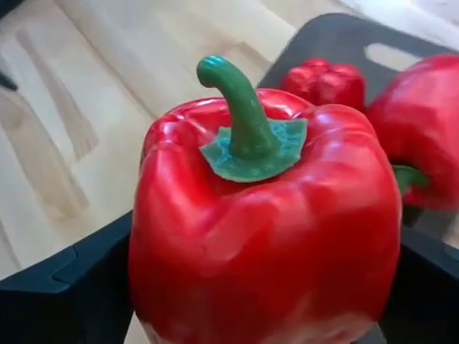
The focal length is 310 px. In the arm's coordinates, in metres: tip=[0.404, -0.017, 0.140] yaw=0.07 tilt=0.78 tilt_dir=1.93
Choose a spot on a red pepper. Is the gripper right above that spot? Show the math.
Red pepper: pixel (263, 215)
Spot straight below the gripper: (255, 224)
Offset right in the picture ≈ 0.010 m
Offset up in the picture ≈ -0.008 m (measured in the arm's xy plane; from this camera angle, the point appears above the landing spot)
Picture right, in the arm's axes = (cos(yaw), sin(yaw)) = (cos(0.07), sin(0.07)) = (0.998, 0.070)
Picture up, in the arm's axes = (-sin(yaw), cos(yaw)) = (-0.070, 0.998)
Move = offset right · picture right + offset up · picture up = 0.010 · (0.998, 0.070) + (-0.008) · (-0.070, 0.998) = (0.011, -0.007) m
Goal = tip + move = (0.404, -0.017) + (0.011, -0.007) = (0.415, -0.024) m
Distance to move = √(0.011² + (-0.007)²) = 0.013 m
Lined up (within 0.02 m)? 0.013 < 0.02, so yes
